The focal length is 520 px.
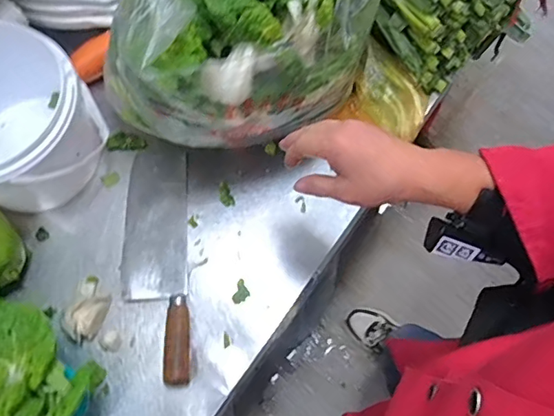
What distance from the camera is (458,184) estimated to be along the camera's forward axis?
0.422 m

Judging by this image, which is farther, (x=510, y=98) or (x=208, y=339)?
(x=510, y=98)

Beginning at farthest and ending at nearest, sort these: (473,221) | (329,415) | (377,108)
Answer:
(329,415) > (377,108) > (473,221)

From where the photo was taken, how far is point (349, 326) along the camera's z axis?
1421 mm

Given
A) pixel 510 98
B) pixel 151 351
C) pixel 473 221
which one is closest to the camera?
pixel 473 221

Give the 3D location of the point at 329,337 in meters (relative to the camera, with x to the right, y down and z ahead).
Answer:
(0.147, 0.361, 1.432)

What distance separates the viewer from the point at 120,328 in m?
0.642

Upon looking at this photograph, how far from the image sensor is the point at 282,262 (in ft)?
2.269

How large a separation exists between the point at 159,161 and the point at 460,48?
465mm

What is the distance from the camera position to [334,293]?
1.470 metres

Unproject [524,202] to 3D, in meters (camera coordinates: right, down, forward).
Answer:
(0.191, -0.004, 0.398)

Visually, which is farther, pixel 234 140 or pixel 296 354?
pixel 296 354

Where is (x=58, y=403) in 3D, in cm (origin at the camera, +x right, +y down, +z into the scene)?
(-21.8, 19.5, 51.5)

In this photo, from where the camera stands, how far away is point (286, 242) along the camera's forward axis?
0.699 m

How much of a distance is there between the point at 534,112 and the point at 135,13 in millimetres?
1626

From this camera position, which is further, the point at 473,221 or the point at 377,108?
the point at 377,108

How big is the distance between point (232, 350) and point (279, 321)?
0.230 feet

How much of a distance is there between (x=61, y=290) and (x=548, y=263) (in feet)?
1.809

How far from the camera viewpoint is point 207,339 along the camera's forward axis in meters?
0.638

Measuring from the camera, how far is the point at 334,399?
1.384 m

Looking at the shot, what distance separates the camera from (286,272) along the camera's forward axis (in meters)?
0.689

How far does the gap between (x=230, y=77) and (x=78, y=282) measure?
33.4cm

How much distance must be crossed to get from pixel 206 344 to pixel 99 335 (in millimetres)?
134
